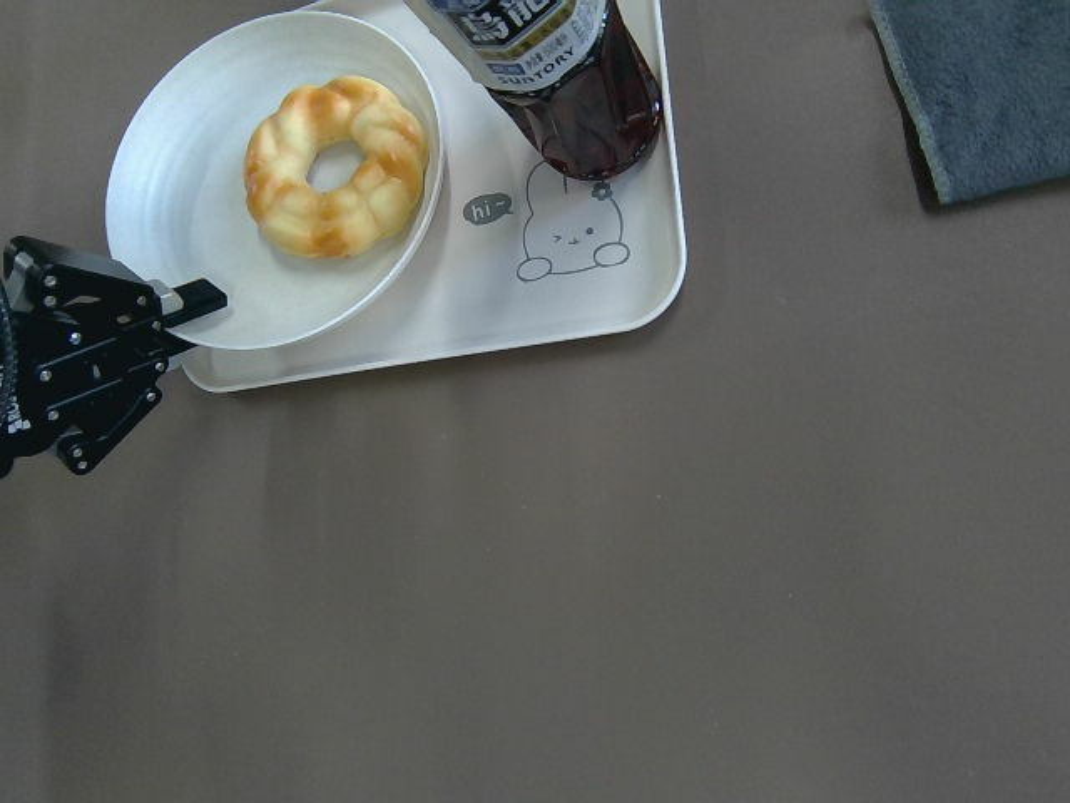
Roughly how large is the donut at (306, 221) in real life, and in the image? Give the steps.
True size ≈ 9.6 cm
Edge pixels: (336, 79), (336, 256)
Size in the image = 256 − 79 = 177 px
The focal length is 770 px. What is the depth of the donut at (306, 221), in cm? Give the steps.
Distance from the camera = focal length × true size / size in the image = 770 × 9.6 / 177 = 41.8 cm
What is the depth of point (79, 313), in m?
0.34
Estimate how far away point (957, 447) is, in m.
0.32
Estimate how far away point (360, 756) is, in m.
0.41
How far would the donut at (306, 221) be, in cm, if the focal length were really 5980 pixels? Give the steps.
Distance from the camera = focal length × true size / size in the image = 5980 × 9.6 / 177 = 324.3 cm
